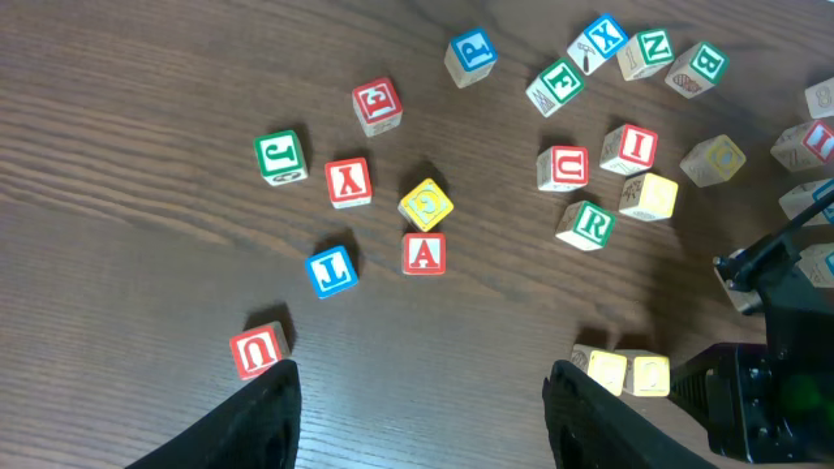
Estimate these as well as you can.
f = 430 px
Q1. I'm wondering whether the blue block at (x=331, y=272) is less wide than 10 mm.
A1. no

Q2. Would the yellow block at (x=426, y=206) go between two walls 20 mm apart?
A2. no

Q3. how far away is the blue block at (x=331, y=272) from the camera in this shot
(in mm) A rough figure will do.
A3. approximately 303 mm

